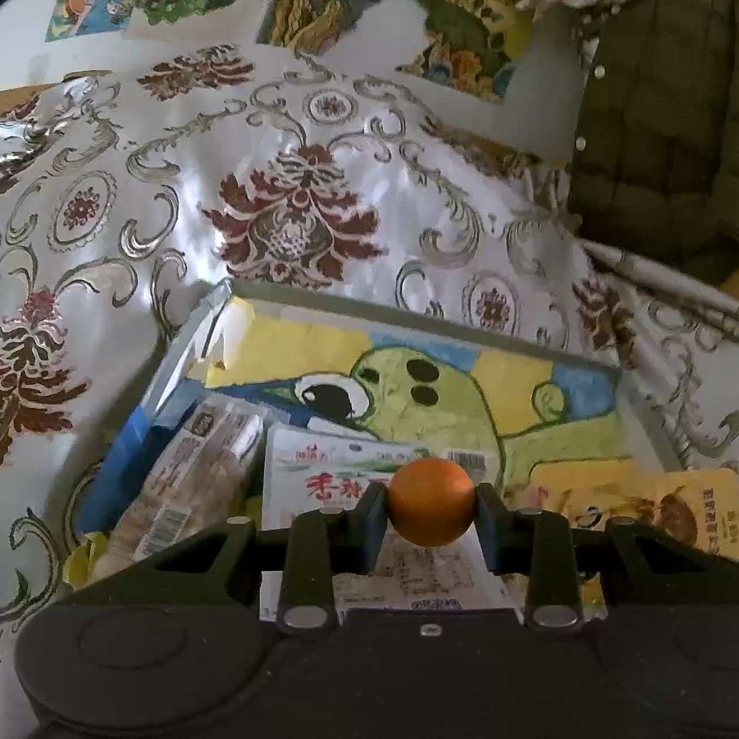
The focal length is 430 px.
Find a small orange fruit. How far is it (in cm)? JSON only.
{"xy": [431, 493], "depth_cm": 12.9}
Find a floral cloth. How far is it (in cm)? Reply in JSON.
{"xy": [118, 196], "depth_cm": 25.4}
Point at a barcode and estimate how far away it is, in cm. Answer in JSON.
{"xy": [169, 522], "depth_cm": 14.2}
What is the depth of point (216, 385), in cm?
24.4
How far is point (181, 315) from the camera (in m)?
0.27
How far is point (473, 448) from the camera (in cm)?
28.4
